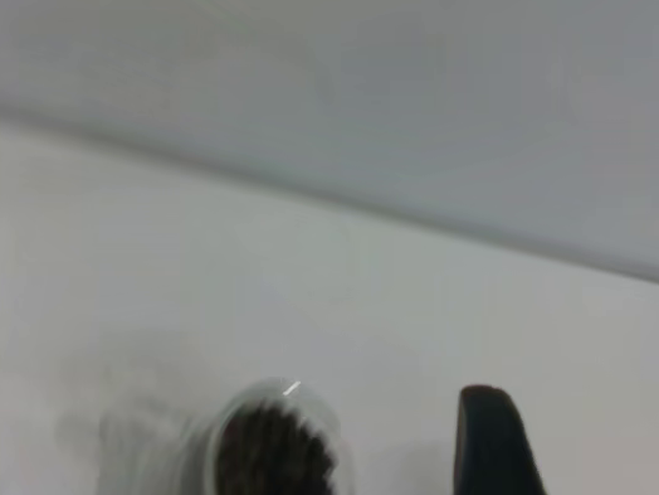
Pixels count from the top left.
The surface at (522,267) lies at roughly 729 millimetres from the camera.
Of the surface at (327,107) and the surface at (425,244), the lower depth value goes to the surface at (327,107).
The segment joining the surface at (221,359) and the surface at (327,107) has a length of 186 millimetres.
